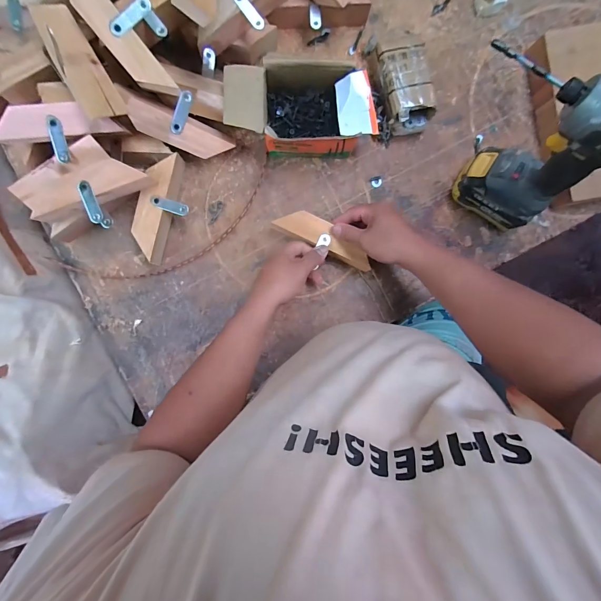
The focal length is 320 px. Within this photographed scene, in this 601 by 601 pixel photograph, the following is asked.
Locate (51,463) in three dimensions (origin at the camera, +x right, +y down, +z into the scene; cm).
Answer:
(-31.2, 20.5, 40.7)

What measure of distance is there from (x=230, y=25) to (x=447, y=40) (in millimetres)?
337

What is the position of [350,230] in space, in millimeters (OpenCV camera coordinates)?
(68, -96, 444)

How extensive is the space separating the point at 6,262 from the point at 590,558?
2.229 ft

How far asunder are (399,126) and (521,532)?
516 millimetres

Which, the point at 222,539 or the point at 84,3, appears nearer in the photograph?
the point at 222,539

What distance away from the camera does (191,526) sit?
0.173m

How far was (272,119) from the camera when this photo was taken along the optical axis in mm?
485

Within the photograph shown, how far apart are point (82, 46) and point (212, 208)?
0.769 ft

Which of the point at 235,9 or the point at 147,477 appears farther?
the point at 235,9

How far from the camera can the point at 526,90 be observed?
1.690 feet

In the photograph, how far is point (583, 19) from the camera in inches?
20.53

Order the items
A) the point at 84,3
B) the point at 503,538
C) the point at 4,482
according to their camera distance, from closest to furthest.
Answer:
the point at 503,538, the point at 84,3, the point at 4,482

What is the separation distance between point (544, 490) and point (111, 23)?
1.864 ft

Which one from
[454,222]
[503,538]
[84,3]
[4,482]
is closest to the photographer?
[503,538]

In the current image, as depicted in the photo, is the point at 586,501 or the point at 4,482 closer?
the point at 586,501

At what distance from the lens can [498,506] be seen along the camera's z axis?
156 mm

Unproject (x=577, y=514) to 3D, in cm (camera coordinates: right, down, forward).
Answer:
(12.6, 9.7, 14.7)

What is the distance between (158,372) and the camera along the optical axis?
0.502 meters

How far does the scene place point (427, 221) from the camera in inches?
20.31

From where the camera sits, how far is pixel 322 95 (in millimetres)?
481

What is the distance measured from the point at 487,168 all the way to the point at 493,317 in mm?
247

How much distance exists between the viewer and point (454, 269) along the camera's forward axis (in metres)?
0.374
